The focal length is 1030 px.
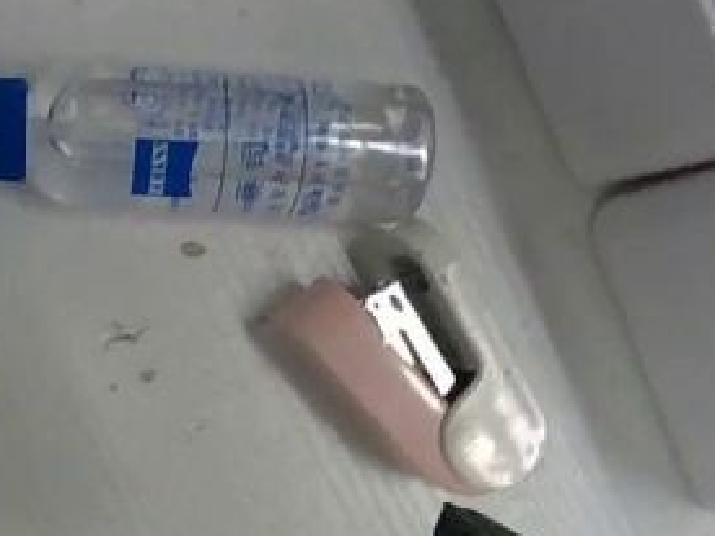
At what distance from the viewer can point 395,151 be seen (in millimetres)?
232

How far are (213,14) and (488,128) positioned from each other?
0.246ft

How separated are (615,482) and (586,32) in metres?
0.115

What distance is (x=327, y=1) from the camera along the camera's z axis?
10.37 inches

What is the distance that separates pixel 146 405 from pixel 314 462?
45 mm

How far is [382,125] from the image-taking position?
9.15 inches

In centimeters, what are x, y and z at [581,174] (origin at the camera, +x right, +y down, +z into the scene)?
(5.5, -2.2, 27.6)

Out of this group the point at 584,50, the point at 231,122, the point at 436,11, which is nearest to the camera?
the point at 231,122

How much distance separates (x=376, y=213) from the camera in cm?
24.0

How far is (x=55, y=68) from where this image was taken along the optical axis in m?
0.240

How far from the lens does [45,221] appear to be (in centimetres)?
23.7

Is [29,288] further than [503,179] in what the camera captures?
No

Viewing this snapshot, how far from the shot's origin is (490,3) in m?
0.277

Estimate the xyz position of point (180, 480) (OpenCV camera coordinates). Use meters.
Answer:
(-0.043, 0.052, 0.243)

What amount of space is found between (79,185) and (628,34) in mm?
120

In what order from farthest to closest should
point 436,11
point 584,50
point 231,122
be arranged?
point 436,11
point 584,50
point 231,122

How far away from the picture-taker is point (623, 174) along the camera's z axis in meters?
0.262

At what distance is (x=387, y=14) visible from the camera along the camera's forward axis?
268mm

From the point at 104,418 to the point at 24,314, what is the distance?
0.103 feet

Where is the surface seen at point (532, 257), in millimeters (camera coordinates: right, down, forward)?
(44, -2, 277)

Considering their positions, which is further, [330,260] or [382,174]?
[330,260]

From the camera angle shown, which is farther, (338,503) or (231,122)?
(338,503)

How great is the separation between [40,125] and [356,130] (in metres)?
0.068
